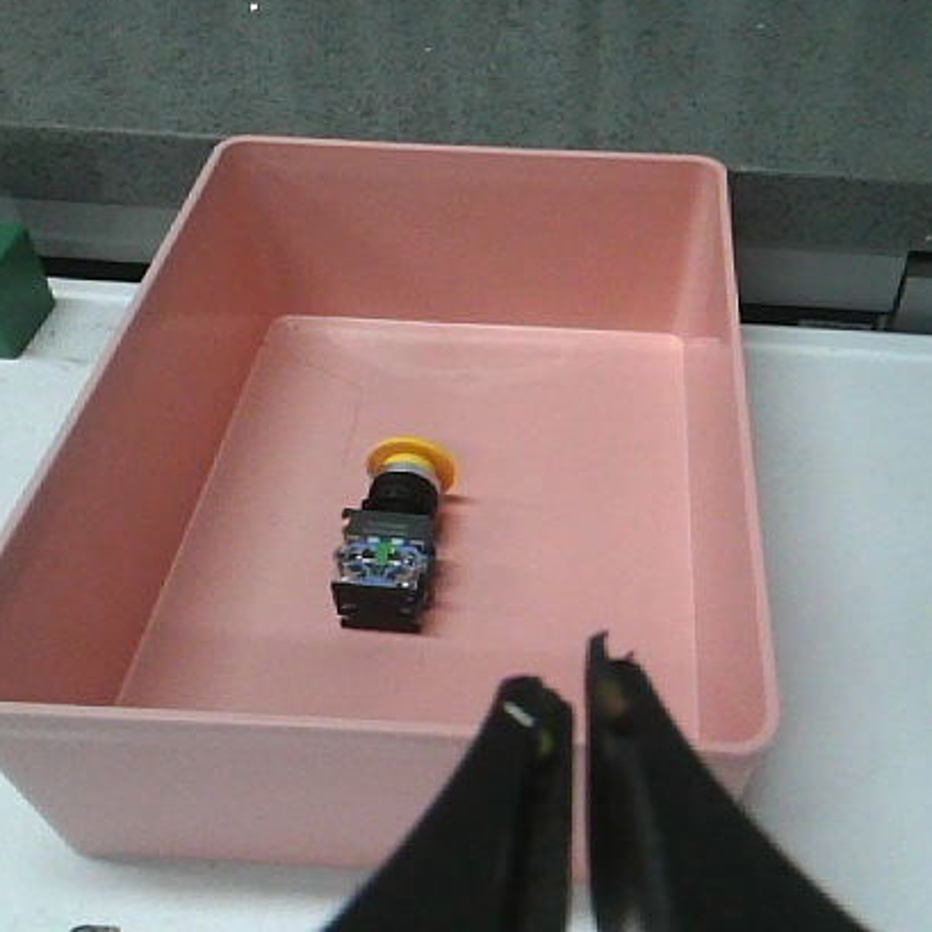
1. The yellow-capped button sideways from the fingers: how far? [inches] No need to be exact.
left by 3 in
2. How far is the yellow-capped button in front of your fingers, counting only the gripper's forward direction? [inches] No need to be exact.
12 in
